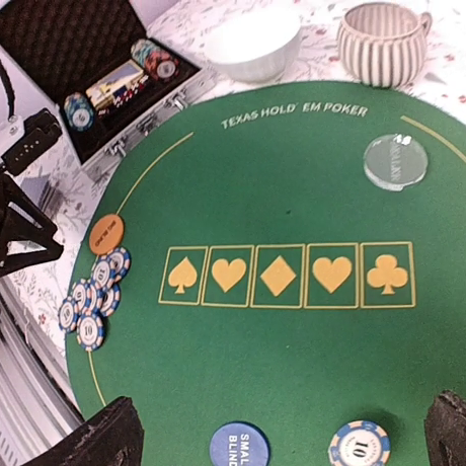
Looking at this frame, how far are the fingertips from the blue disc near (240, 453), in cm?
~17.8 cm
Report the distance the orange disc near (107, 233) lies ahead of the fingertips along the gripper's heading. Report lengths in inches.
~10.2 in
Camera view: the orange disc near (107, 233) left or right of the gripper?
left
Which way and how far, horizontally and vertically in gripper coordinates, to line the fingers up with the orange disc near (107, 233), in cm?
left by 18.9 cm, down by 5.4 cm
